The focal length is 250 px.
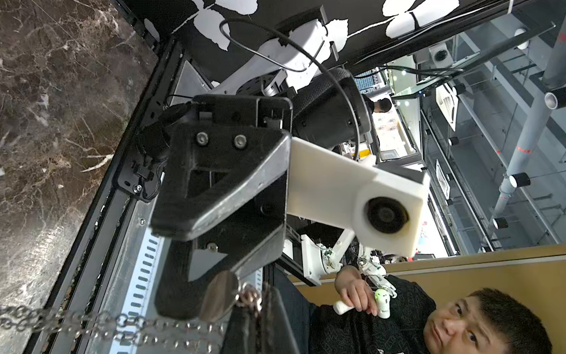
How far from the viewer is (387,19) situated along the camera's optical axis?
1.999ft

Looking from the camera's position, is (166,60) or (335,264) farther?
(335,264)

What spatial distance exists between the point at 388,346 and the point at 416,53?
0.851 meters

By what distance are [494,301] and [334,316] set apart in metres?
0.476

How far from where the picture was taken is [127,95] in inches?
16.58

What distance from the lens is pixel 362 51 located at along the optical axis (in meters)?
0.673

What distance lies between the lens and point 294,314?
2.965 feet

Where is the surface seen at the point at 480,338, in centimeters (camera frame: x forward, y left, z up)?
(75.3, -52.0, -39.9)

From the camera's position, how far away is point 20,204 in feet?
0.845

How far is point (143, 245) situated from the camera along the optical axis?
0.396 m

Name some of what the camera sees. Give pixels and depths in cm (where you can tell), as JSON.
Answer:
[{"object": "round pendant", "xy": [219, 297], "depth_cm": 10.0}, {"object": "jewelry chain", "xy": [63, 321]}]

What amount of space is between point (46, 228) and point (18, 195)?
46 millimetres

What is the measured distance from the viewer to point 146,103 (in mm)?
453

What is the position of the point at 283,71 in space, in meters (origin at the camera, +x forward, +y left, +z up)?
(0.292, 0.000, 0.119)

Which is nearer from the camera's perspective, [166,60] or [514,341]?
[166,60]

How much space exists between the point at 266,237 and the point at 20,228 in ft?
1.014

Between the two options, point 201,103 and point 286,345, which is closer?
point 286,345

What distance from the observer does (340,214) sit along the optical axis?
0.144 meters
